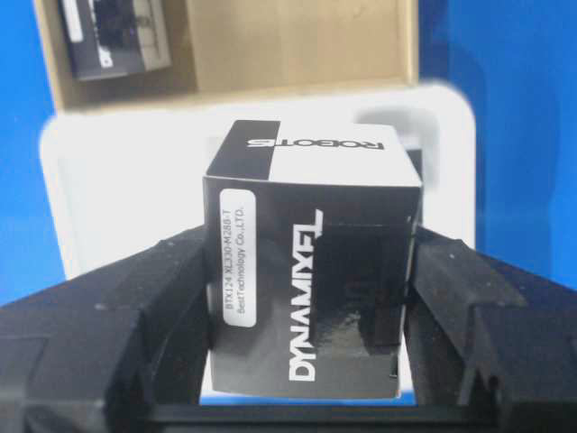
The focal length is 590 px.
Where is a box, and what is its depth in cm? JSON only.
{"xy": [311, 203], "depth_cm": 12.4}
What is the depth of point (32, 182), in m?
0.453
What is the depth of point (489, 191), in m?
0.419
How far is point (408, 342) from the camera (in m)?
0.131
